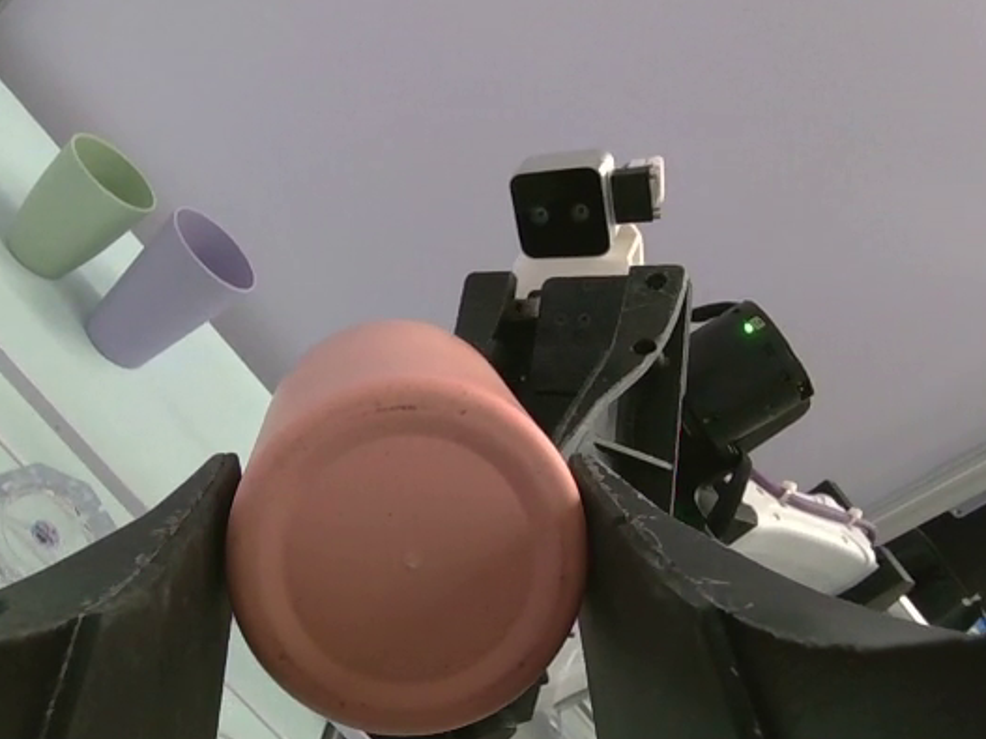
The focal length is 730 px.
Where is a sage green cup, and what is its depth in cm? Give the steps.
Pixel: (90, 195)
Edge pixels: (22, 264), (127, 159)
Size in pixels = √((127 − 22)² + (264 − 159)²) = 148 px
True size ≈ 12.0 cm
Distance from the camera = focal length × true size ÷ size in pixels = 730 × 12.0 ÷ 148 = 59.2 cm
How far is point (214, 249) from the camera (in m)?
0.629
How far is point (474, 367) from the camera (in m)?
0.132
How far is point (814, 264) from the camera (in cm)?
74.4
